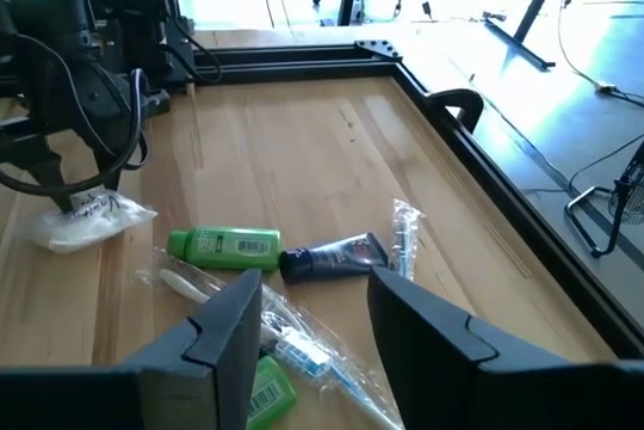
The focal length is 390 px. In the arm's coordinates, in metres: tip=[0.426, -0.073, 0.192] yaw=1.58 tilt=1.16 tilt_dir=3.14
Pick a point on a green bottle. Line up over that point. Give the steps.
Green bottle: at (222, 249)
Where the gripper would land: below the picture
Offset right in the picture: about -0.058 m
Offset up in the picture: about 0.149 m
Picture right, in the arm's axes = (cos(yaw), sin(yaw)) = (cos(1.58), sin(1.58)) = (-0.009, 1.000)
Picture up, in the arm's axes = (-sin(yaw), cos(yaw)) = (-1.000, -0.009)
Move = offset right * picture right + offset up * picture up = -0.058 * (-0.009, 1.000) + 0.149 * (-1.000, -0.009) = (-0.148, -0.059) m
Goal = tip + move = (0.426, -0.073) + (-0.148, -0.059) = (0.278, -0.132) m
Length of the move = sqrt((-0.148)^2 + (-0.059)^2) = 0.159 m
Lined up to begin with (within 0.02 m)? 0.159 >= 0.02, so no
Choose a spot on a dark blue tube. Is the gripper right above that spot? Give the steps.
Dark blue tube: at (338, 258)
Where the gripper would land: below the picture
Offset right in the picture: about 0.042 m
Offset up in the picture: about 0.149 m
Picture right, in the arm's axes = (cos(yaw), sin(yaw)) = (cos(1.58), sin(1.58)) = (-0.009, 1.000)
Picture up, in the arm's axes = (-sin(yaw), cos(yaw)) = (-1.000, -0.009)
Move = offset right * picture right + offset up * picture up = 0.042 * (-0.009, 1.000) + 0.149 * (-1.000, -0.009) = (-0.149, 0.041) m
Goal = tip + move = (0.426, -0.073) + (-0.149, 0.041) = (0.277, -0.032) m
Length of the move = sqrt((-0.149)^2 + 0.041^2) = 0.155 m
Lined up (within 0.02 m)? 0.155 >= 0.02, so no
